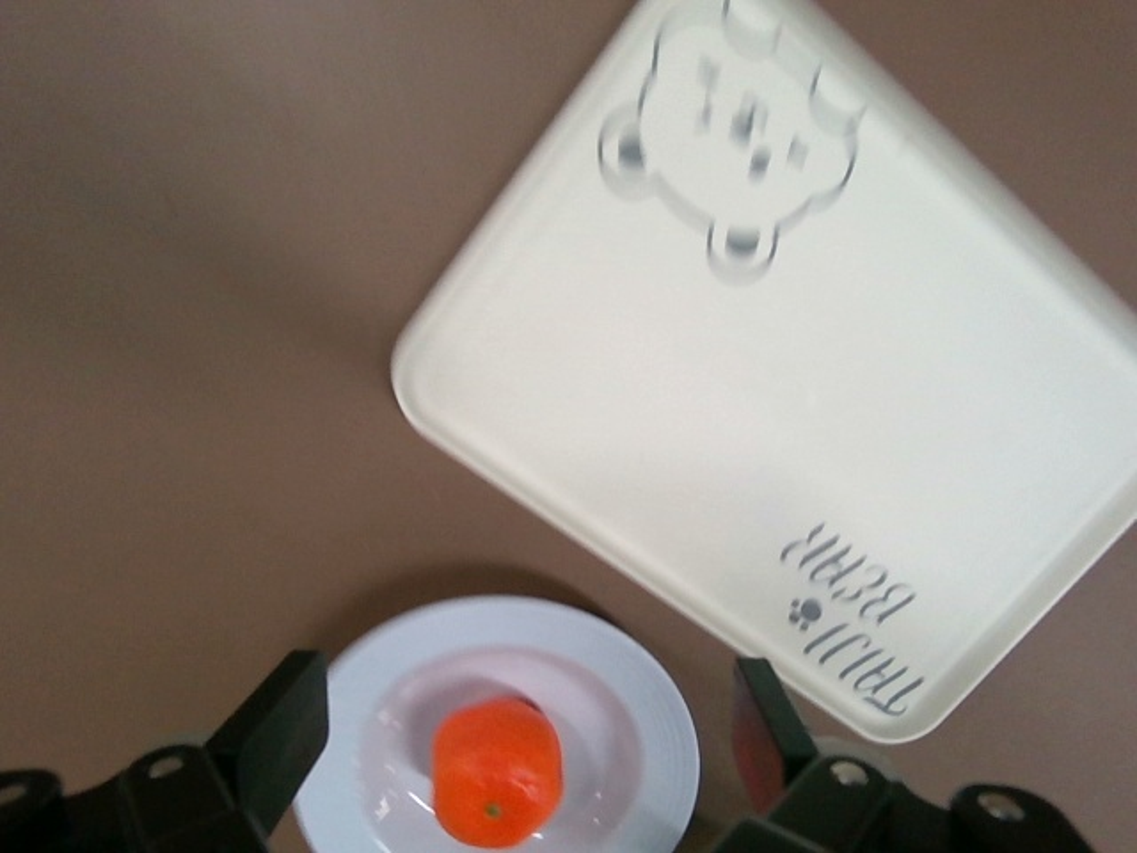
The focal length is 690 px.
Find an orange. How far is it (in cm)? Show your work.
Location: (500, 786)
Endpoints: (432, 772), (560, 772)
Apparent size = 560 − 432 = 128 px
True size ≈ 6.7 cm
Depth = focal length × true size / apparent size = 690 × 6.7 / 128 = 36.1 cm
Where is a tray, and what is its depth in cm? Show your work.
Location: (752, 336)
Endpoints: (650, 590), (964, 153)
Apparent size = √((964 − 650)² + (590 − 153)²) = 538 px
True size ≈ 27.5 cm
Depth = focal length × true size / apparent size = 690 × 27.5 / 538 = 35.3 cm
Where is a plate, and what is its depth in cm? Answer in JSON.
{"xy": [455, 653], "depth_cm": 36.4}
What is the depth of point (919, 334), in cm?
35.6
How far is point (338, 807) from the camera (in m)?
0.376
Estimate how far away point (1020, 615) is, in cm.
39.8
